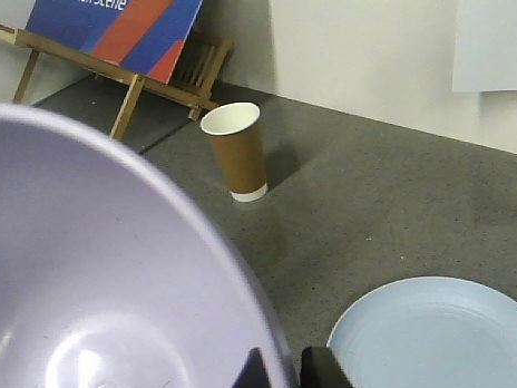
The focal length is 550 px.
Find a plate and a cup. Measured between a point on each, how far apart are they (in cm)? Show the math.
Plate: at (452, 365), depth: about 55.8 cm
Cup: at (232, 131), depth: about 82.8 cm
Gap across the image: about 38.5 cm
Depth gap = 82.8 - 55.8 = 27.0 cm
Distance = sqrt(gap across the image^2 + depth gap^2) = sqrt(38.5^2 + 27.0^2) = 47.0 cm
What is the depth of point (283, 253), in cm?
74.7
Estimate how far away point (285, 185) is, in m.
0.870
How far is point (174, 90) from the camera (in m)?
1.026
